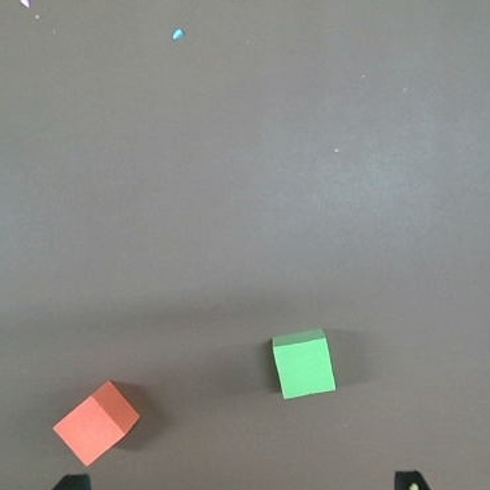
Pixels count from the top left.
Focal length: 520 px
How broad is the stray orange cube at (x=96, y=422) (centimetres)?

8.0 centimetres

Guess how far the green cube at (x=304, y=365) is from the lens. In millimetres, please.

563 millimetres

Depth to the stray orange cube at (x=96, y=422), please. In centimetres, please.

57.5 centimetres

